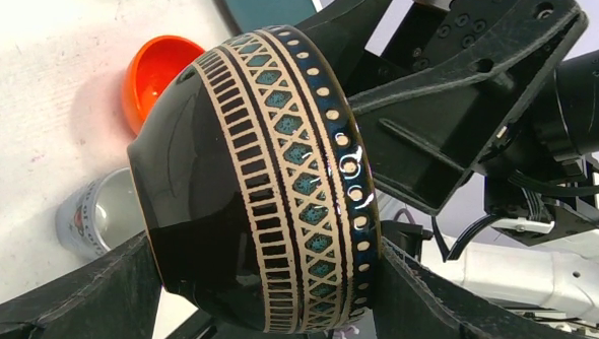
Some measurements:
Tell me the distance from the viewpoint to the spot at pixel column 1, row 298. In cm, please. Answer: Somewhere near 30.1 cm.
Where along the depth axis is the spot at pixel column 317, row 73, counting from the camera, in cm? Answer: It's roughly 12.1 cm from the lens.
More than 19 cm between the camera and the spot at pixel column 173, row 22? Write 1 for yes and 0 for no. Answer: 1
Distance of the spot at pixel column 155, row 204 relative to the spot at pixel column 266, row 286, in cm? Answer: Roughly 4.0 cm in a straight line.
